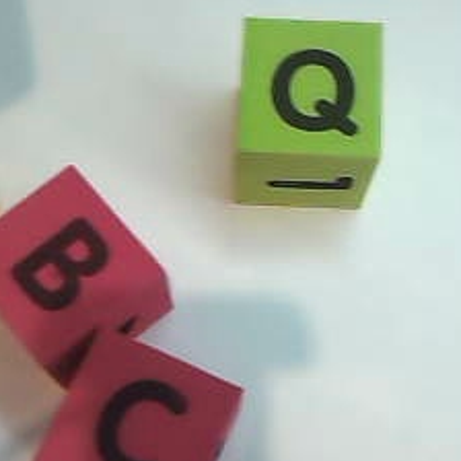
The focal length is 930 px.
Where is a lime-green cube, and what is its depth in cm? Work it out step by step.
Pixel: (309, 101)
Edges: (305, 204), (312, 21)
Apparent size = √((312 - 305)² + (204 - 21)²) = 183 px
True size ≈ 6.7 cm
Depth = focal length · true size / apparent size = 930 · 6.7 / 183 = 34.0 cm
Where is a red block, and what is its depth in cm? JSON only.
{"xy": [134, 439], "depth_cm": 29.1}
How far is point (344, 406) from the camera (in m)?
0.344
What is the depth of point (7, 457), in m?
0.338
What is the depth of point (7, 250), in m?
0.306
